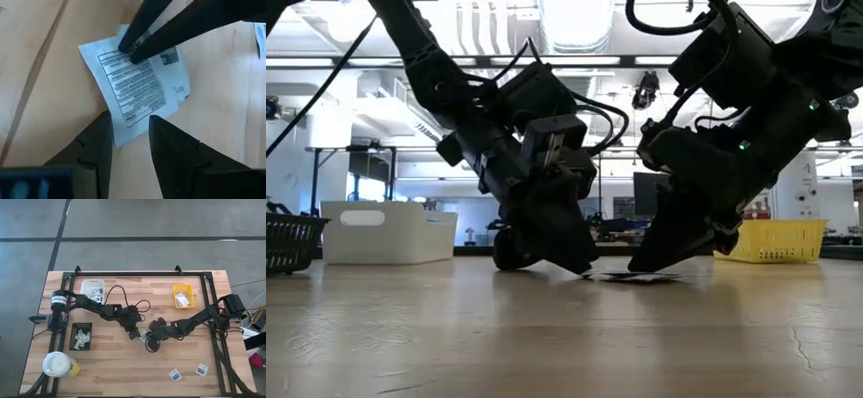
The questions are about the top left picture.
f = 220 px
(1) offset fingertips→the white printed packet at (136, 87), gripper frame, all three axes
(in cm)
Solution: 0.3 cm right, 1.2 cm up and 2.1 cm forward.
